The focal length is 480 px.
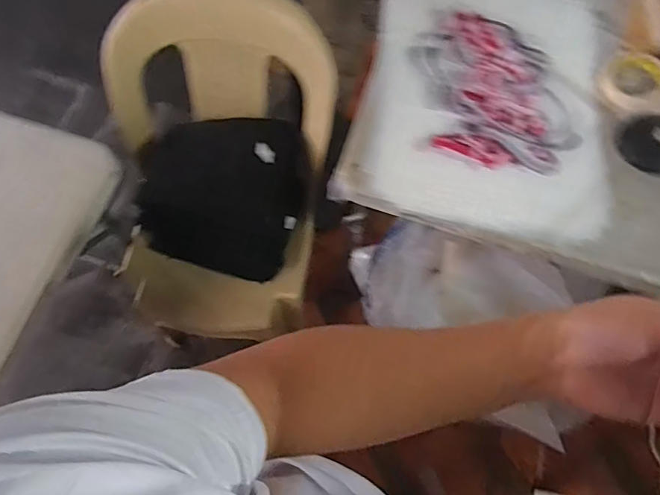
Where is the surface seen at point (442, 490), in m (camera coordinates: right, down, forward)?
(0.293, 0.641, 1.297)

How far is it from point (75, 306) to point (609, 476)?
1.615 m

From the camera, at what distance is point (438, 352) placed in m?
0.355

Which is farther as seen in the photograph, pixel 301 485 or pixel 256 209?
pixel 256 209

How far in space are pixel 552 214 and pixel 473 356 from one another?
49.9 centimetres

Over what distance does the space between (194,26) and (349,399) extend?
0.803 m

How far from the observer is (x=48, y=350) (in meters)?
1.458

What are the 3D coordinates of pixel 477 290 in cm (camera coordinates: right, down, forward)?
(29.0, 8.5, 98.1)

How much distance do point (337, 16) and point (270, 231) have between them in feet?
4.978

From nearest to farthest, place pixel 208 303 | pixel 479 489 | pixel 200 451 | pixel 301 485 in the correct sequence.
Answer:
pixel 200 451
pixel 301 485
pixel 208 303
pixel 479 489

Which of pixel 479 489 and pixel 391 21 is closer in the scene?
pixel 391 21

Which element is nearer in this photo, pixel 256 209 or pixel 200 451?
pixel 200 451

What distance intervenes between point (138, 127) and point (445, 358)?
2.845 feet

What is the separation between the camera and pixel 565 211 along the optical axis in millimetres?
773

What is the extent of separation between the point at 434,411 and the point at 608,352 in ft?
0.392

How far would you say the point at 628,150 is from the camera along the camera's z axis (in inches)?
31.24

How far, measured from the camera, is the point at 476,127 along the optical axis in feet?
2.673

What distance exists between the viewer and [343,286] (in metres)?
1.493

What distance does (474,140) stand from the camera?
31.78 inches

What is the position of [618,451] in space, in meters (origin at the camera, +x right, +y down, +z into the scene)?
(0.763, 0.542, 1.342)

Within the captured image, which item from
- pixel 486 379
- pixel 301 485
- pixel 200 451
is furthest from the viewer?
pixel 486 379

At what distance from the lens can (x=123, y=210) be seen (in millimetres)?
1018

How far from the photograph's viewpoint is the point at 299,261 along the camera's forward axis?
1078 millimetres
